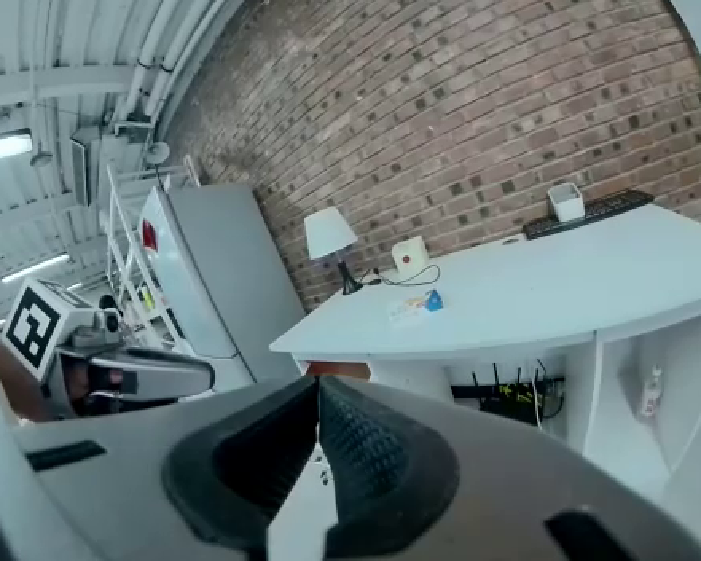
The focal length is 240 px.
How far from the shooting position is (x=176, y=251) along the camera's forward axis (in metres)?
0.887

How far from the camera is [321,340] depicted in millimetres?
680

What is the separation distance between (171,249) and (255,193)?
0.648m

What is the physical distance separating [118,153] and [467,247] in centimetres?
291.0

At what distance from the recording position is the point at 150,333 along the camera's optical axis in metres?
1.872

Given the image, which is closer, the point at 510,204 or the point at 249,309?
the point at 510,204

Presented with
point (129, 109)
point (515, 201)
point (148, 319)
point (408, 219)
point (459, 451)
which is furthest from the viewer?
point (148, 319)

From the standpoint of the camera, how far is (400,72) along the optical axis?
2.426ft

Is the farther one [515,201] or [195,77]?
[195,77]

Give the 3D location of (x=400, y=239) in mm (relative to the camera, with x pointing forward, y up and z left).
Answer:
(1043, 176, -222)

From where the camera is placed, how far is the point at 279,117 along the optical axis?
1059mm

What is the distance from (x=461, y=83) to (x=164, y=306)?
1840mm

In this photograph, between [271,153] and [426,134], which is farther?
[271,153]

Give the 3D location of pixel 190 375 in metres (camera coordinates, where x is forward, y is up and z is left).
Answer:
(0.179, -0.087, 0.138)

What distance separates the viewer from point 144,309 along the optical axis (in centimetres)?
178.4

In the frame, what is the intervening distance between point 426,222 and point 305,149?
685mm

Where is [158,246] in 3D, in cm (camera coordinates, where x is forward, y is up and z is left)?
(96.7, 15.6, 94.8)

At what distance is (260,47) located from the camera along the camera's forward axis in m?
0.912

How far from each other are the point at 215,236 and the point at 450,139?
3.634ft

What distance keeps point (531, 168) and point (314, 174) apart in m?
0.926

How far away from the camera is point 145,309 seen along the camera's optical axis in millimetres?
1787

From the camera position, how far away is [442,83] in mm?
700

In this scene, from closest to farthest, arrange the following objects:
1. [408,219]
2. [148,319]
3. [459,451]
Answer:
[459,451], [408,219], [148,319]
